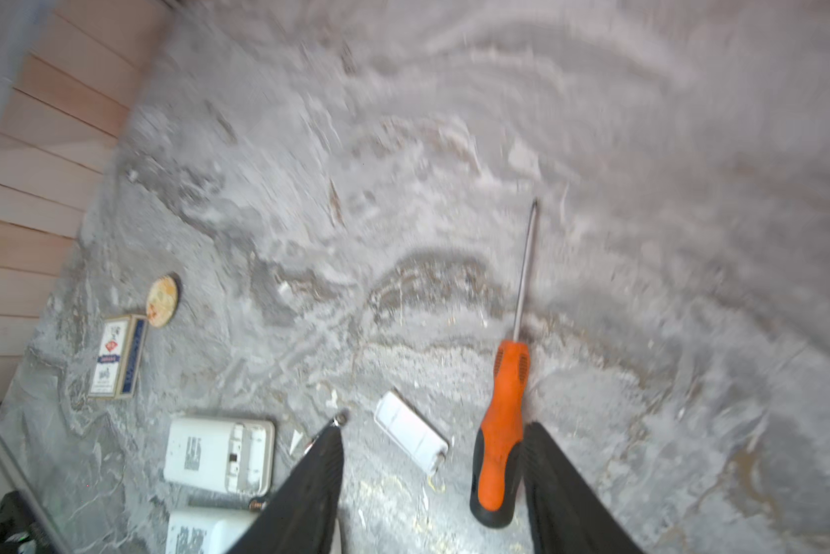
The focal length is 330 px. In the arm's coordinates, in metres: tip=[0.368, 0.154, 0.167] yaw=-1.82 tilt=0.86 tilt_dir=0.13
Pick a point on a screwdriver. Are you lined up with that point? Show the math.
Screwdriver: at (500, 431)
Spot straight below the gripper: (509, 402)
Gap right in the image ≈ -0.006 m
Gap up in the image ≈ -0.015 m
Image right, in the arm's axes = (cos(yaw), sin(yaw)) = (cos(-1.82), sin(-1.82)) = (-0.247, -0.969)
Image up, in the arm's axes = (-sin(yaw), cos(yaw)) = (0.969, -0.247)
Move = gap right · image right + gap up · image up = -0.006 · (-0.247, -0.969) + (-0.015) · (0.969, -0.247) = (-0.013, 0.010) m
New position = tip + move = (0.368, 0.154) + (-0.013, 0.010) = (0.355, 0.164) m
Distance to move = √((-0.013)² + 0.010²) = 0.016 m
Lined up (within 0.02 m)? 0.016 < 0.02, so yes
